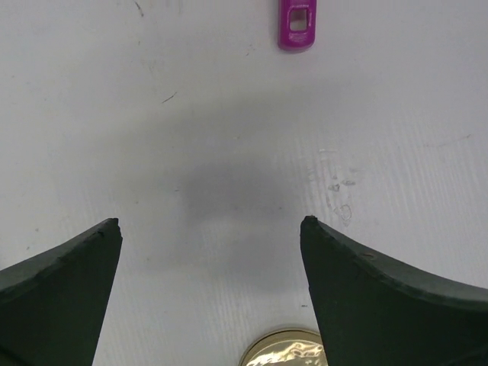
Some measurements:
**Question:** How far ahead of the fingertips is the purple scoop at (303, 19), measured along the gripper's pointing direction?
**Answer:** 131 mm

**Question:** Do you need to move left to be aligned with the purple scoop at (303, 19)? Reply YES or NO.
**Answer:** NO

